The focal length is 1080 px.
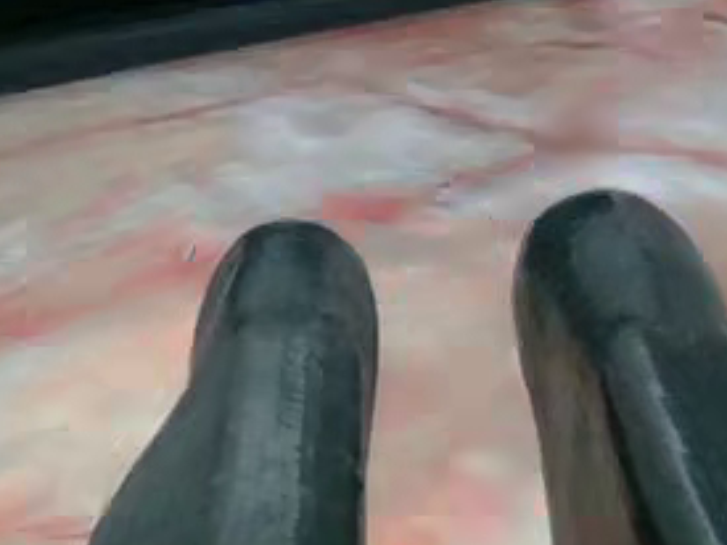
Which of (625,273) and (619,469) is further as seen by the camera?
(625,273)

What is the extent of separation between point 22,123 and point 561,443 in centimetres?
73.6

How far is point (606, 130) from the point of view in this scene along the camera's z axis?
557mm

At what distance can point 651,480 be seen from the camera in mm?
66

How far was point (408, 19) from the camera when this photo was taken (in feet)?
2.79

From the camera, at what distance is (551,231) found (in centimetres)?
10.2

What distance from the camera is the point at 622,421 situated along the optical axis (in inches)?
2.76

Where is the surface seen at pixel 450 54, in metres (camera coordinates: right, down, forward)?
(0.062, -0.155, 0.754)

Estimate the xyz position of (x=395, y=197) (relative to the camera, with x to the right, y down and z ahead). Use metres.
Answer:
(0.015, -0.037, 0.518)

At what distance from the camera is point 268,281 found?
0.09 m

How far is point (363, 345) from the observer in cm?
8.8

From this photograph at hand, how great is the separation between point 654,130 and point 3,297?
1.082ft

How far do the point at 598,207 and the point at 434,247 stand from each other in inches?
14.25

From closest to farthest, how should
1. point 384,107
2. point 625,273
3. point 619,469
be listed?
point 619,469
point 625,273
point 384,107

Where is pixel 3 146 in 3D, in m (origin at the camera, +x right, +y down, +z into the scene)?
(-0.239, -0.084, 0.710)

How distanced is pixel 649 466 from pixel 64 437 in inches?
13.28

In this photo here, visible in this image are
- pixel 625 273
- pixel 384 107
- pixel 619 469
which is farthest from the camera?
pixel 384 107

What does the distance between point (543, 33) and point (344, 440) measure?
736mm

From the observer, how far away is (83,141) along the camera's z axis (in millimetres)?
692

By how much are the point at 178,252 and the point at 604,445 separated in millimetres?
442

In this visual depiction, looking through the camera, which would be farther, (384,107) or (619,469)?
(384,107)

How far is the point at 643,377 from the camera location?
0.238ft
